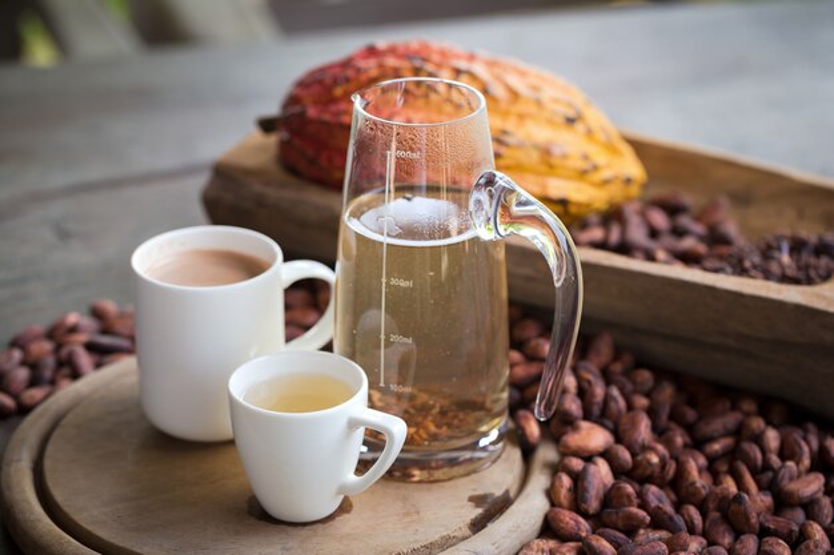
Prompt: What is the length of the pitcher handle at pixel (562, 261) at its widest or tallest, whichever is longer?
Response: around 108 mm

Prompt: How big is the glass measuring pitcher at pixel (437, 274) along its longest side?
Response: around 180 mm

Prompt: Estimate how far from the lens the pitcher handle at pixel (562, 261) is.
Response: around 788 mm

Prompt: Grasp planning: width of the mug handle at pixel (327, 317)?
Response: around 24 mm

